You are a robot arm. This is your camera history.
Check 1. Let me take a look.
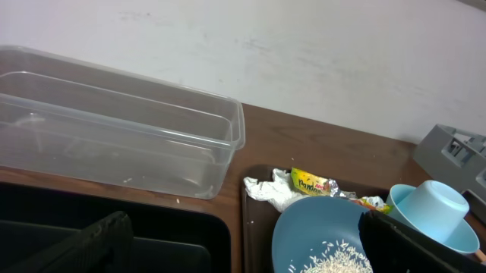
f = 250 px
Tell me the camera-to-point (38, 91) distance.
Point (38, 91) has a depth from the camera of 347 mm.
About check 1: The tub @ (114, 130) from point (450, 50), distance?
The distance of the tub @ (114, 130) from point (450, 50) is about 756 mm.
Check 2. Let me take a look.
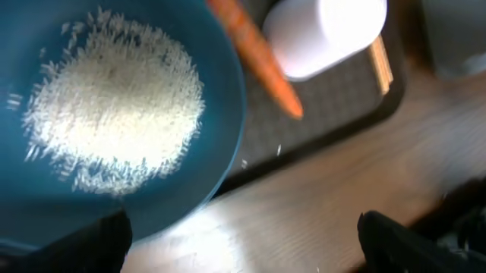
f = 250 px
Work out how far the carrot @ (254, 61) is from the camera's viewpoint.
From where the picture was taken, the carrot @ (254, 61) is about 213 mm away.
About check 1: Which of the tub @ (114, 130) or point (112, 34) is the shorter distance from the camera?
Comparing the tub @ (114, 130) with point (112, 34), the nearer to the camera is the tub @ (114, 130).
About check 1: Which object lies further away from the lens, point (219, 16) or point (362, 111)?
Between point (219, 16) and point (362, 111), the more distant from the lens is point (362, 111).
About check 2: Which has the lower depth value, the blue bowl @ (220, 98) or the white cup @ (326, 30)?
Of the blue bowl @ (220, 98) and the white cup @ (326, 30), nearest the camera position is the white cup.
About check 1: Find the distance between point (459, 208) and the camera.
The distance between the lens and point (459, 208) is 315 mm.
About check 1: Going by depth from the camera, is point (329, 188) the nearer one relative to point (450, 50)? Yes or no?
yes
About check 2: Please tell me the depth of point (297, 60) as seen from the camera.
Along the camera's viewing axis, point (297, 60) is 208 mm out.
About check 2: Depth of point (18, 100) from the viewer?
Point (18, 100) has a depth from the camera of 180 mm.
